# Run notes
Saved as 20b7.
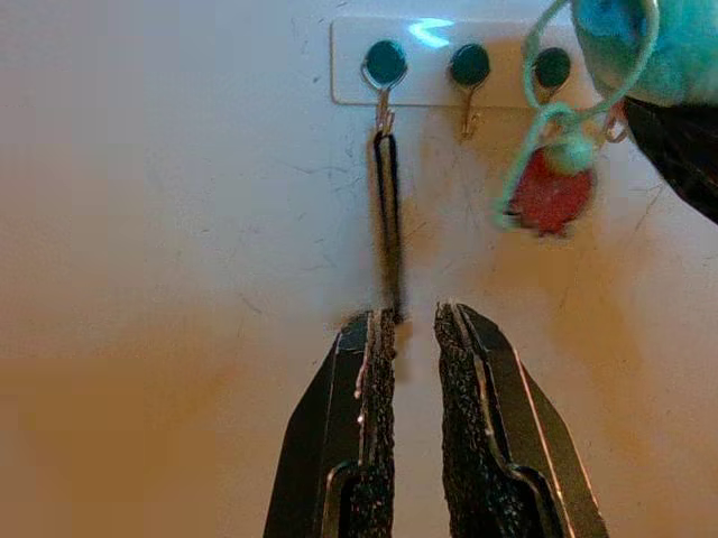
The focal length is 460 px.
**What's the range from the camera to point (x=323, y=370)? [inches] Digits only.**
3.3

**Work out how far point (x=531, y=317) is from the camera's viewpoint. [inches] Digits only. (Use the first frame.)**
10.0

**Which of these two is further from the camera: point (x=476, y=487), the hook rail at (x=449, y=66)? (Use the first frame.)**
hook rail at (x=449, y=66)

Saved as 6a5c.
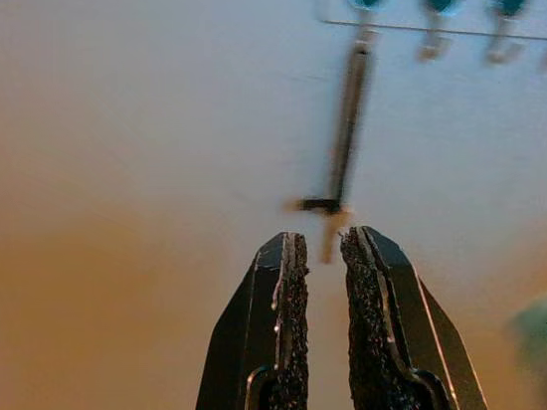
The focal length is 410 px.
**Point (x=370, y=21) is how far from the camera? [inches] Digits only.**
8.5

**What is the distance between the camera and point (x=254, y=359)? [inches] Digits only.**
2.6

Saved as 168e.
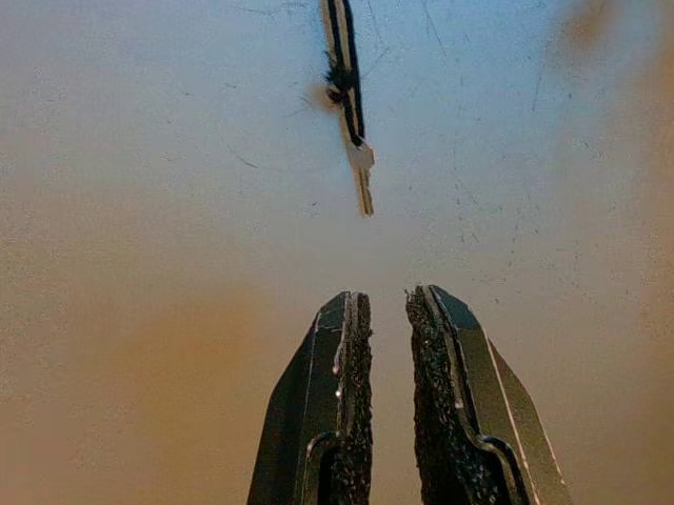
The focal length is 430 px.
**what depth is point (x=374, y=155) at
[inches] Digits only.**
7.1

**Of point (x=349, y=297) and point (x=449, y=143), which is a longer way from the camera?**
point (x=449, y=143)

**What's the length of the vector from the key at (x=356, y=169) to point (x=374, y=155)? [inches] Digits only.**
0.4

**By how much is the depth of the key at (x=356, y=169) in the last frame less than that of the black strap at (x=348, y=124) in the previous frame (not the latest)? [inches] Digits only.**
2.3

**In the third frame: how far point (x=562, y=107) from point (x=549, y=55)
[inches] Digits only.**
0.9

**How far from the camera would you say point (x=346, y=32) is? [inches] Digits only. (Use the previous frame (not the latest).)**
8.6

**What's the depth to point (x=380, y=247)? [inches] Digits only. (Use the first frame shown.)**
9.5

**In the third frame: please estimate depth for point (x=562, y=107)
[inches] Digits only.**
7.4

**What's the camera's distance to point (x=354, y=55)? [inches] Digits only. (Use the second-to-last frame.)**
8.8

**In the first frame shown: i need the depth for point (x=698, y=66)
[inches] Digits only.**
4.9

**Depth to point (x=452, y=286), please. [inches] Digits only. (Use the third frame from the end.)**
9.7

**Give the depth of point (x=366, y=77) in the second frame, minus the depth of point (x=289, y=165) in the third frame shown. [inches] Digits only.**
2.1

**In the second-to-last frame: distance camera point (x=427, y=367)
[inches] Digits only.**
2.5

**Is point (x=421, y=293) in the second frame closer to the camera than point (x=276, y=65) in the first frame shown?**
yep

